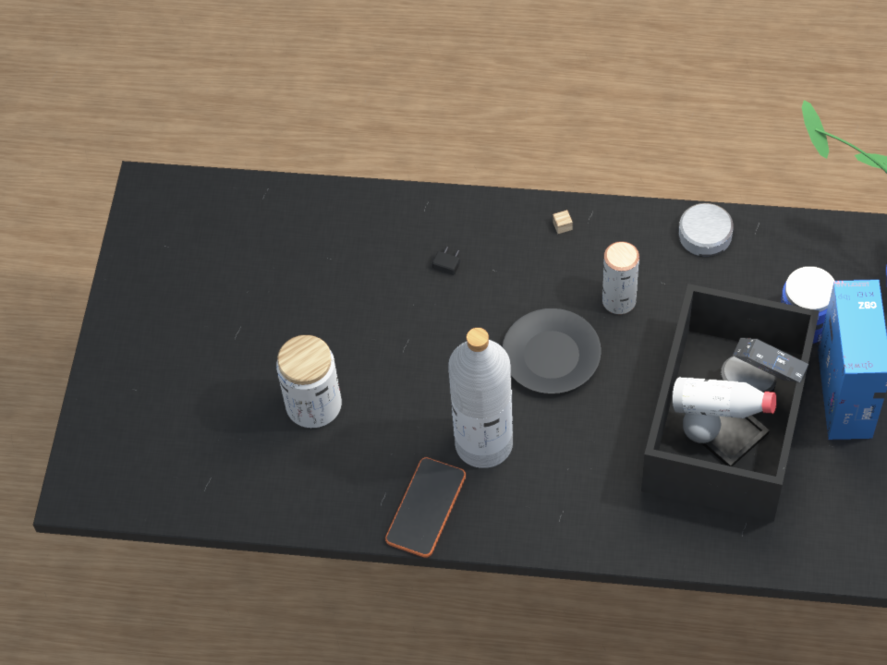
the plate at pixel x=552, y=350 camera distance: 10 ft
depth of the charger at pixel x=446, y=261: 10 ft
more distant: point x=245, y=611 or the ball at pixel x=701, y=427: point x=245, y=611
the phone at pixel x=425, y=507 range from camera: 10 ft
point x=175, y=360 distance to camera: 10 ft
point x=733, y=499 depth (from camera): 10 ft
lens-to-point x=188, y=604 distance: 12 ft
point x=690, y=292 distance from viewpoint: 10 ft
